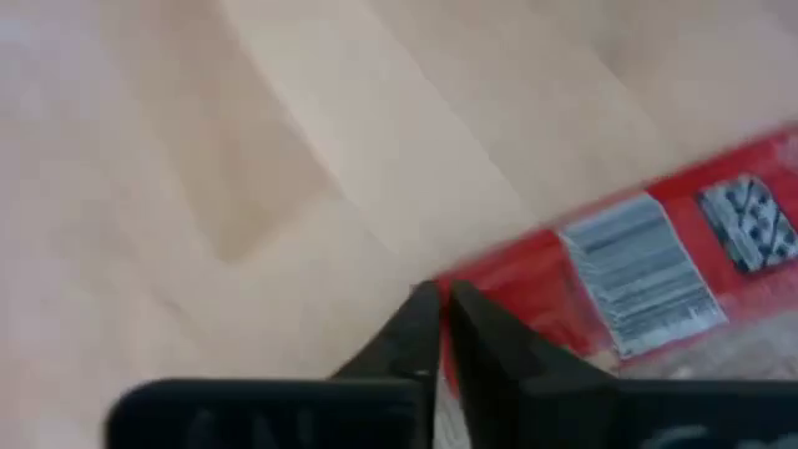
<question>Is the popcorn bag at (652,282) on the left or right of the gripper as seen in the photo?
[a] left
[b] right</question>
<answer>[b]</answer>
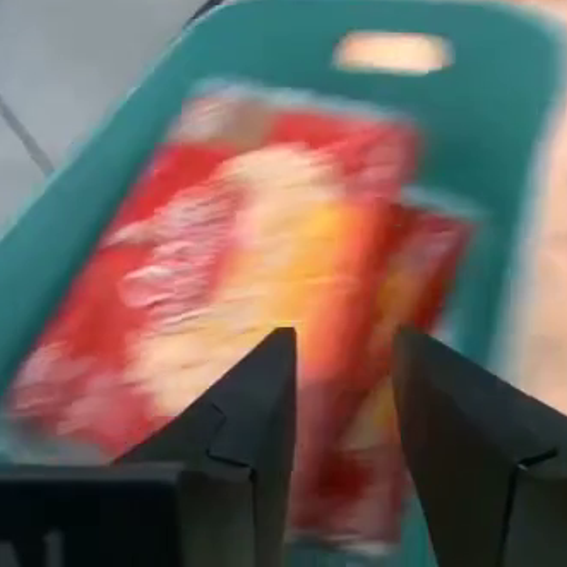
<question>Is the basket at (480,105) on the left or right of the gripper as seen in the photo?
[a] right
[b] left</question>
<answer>[a]</answer>
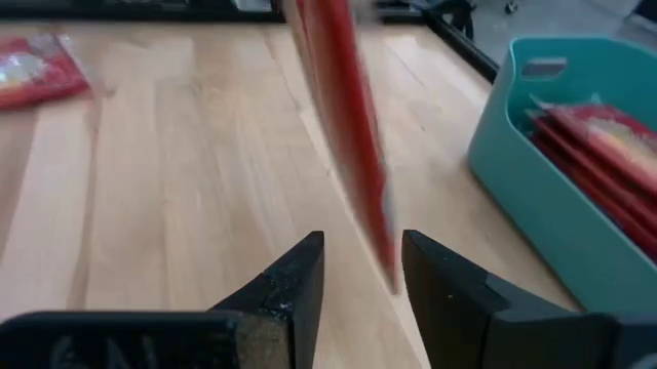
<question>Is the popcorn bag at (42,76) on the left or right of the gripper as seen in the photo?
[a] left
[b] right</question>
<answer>[a]</answer>
